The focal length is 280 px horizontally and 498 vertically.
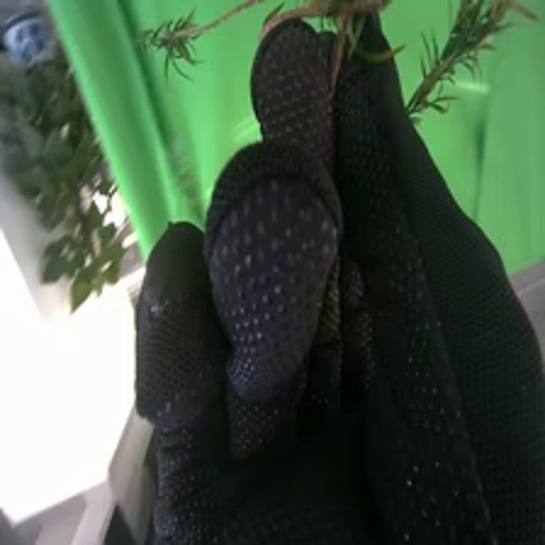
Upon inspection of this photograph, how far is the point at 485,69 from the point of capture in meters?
0.993

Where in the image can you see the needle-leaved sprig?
(441, 66)

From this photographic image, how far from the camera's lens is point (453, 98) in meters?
1.028

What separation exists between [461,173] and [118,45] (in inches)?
53.44

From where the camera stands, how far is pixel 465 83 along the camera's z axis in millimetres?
1016

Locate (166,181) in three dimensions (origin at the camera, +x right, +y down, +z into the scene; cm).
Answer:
(-45.1, -20.9, 113.9)

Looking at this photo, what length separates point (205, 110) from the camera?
3.595ft

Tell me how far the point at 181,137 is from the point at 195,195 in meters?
0.144

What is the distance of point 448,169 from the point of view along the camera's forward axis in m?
1.080

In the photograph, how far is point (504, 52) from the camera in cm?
97.3

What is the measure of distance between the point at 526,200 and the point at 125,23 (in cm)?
159.1

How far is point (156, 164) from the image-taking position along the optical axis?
112.2 cm

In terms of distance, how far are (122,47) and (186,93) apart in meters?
0.244

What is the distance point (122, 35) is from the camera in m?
1.023

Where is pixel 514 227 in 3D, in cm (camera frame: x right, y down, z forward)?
(96.5, -9.8, 109.8)
